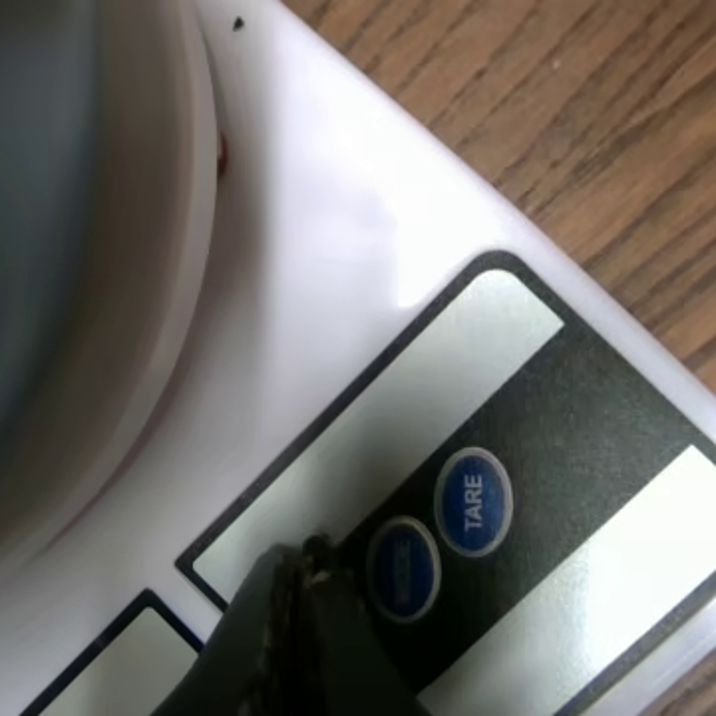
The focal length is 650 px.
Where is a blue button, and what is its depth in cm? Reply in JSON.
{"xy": [402, 569], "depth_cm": 9.4}
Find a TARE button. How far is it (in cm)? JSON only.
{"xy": [474, 504], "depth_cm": 9.2}
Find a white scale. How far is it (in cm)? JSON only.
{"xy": [323, 259], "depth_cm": 9.5}
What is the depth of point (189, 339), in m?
0.098
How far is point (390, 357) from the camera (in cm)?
9.3
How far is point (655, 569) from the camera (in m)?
0.089
